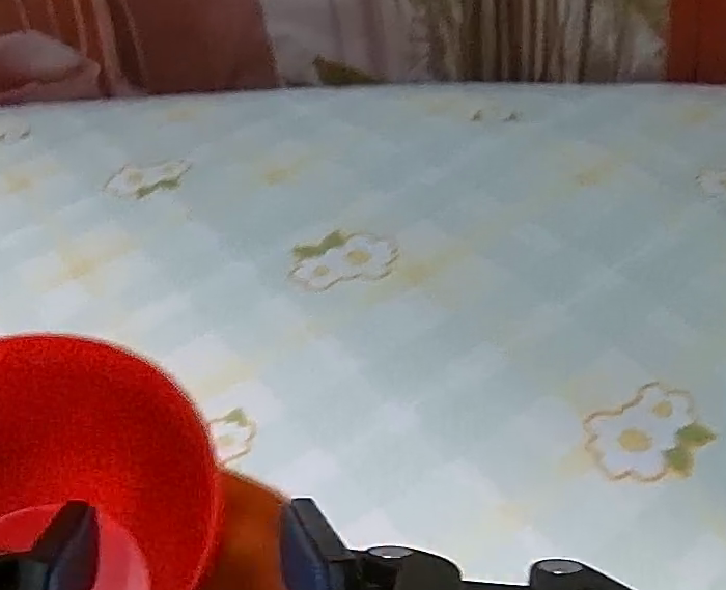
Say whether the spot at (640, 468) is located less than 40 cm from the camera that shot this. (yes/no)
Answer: yes
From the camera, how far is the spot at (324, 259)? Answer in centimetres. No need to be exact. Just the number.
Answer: 34
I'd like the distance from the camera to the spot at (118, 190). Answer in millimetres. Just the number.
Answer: 404
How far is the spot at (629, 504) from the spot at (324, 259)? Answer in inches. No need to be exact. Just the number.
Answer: 7
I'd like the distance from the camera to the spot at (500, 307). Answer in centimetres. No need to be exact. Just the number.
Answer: 31
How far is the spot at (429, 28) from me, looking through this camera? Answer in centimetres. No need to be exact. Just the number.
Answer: 52
